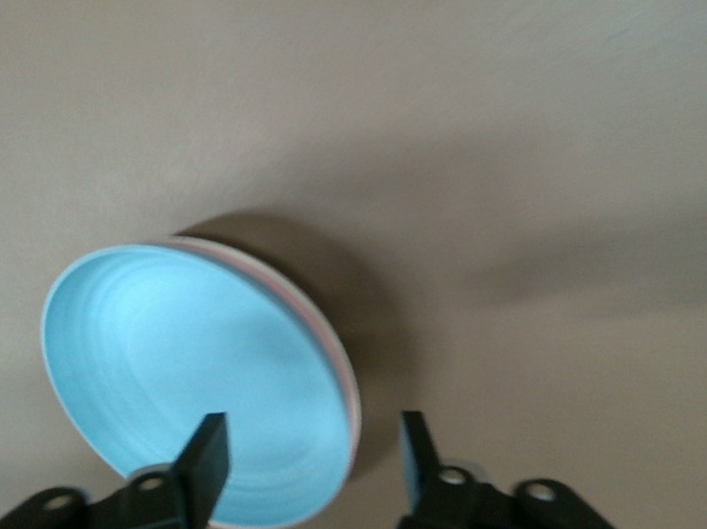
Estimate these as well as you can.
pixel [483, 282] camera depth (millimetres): 245
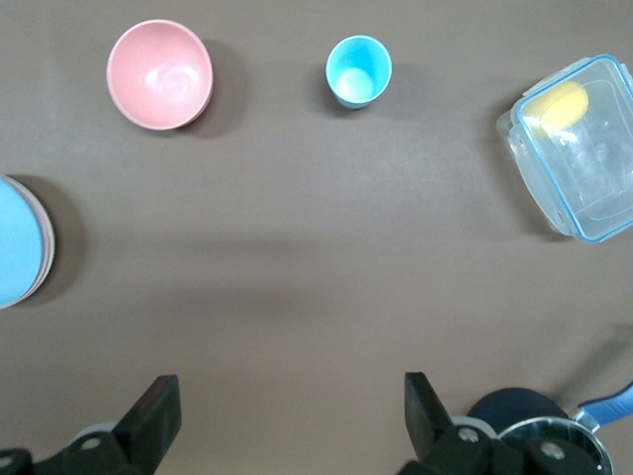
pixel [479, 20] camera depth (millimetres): 515
